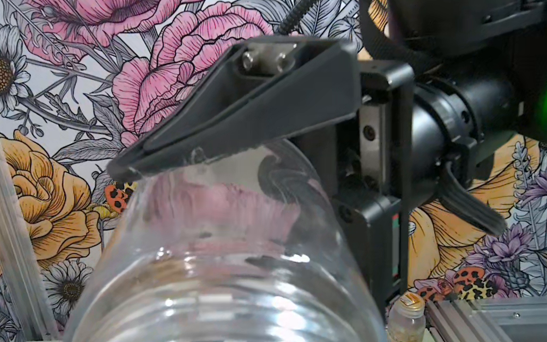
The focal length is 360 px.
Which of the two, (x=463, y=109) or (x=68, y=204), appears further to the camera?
(x=68, y=204)

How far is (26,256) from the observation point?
573 mm

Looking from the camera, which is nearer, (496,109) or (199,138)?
(199,138)

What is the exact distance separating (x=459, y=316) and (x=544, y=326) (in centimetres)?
13.4

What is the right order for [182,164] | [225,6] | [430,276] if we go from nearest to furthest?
[182,164] < [225,6] < [430,276]

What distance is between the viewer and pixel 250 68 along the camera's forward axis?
0.148 meters

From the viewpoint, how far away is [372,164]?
14.5cm

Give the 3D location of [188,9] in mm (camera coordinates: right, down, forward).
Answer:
(-119, -205, 490)

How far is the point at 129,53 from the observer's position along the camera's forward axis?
0.499 meters

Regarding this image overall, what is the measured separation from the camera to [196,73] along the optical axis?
51.7 centimetres

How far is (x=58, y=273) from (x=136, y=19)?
0.429m

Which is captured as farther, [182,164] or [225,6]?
[225,6]

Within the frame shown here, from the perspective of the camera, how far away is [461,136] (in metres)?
0.173

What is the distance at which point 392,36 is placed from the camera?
0.198 m

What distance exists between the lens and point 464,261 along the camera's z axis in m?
0.676

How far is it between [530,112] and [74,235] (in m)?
0.619

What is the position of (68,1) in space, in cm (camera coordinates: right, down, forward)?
(-28.0, -21.4, 47.1)

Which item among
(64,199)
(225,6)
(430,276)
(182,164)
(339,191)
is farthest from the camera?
(430,276)

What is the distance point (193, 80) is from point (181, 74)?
18 mm

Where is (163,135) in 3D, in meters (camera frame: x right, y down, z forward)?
(-0.038, -0.011, 0.120)

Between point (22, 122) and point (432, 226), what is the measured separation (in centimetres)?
68.6

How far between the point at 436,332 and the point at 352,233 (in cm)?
58.8

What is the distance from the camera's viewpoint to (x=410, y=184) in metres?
0.150
